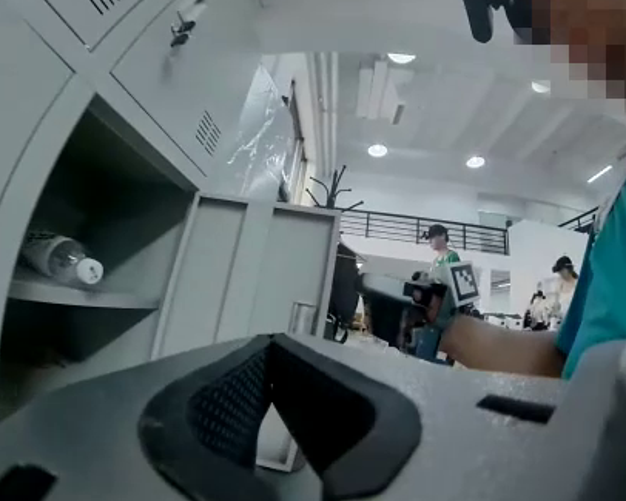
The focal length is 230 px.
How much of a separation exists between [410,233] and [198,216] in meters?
6.390

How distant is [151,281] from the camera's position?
357 mm

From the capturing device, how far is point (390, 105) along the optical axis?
4.284m

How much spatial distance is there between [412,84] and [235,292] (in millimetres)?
5013

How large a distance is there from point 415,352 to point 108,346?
1.769 ft

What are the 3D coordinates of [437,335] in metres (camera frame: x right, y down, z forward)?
(0.181, 0.124, 0.326)

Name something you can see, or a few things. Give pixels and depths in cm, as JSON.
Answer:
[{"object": "bottle", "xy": [60, 256], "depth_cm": 19.6}]

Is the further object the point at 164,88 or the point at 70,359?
the point at 70,359

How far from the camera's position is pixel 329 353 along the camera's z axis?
0.098 metres

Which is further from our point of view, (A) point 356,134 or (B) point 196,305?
(A) point 356,134

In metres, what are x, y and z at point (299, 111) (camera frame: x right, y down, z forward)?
(-0.193, -2.918, 4.420)

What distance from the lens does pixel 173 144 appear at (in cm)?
27.8

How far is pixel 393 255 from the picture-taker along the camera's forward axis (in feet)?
18.538

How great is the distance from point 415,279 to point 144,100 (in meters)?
0.481

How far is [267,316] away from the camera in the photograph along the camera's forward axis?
0.396 meters

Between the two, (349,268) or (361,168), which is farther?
(361,168)

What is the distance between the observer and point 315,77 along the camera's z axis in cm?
362.1

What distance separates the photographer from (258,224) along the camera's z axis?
40.1 centimetres
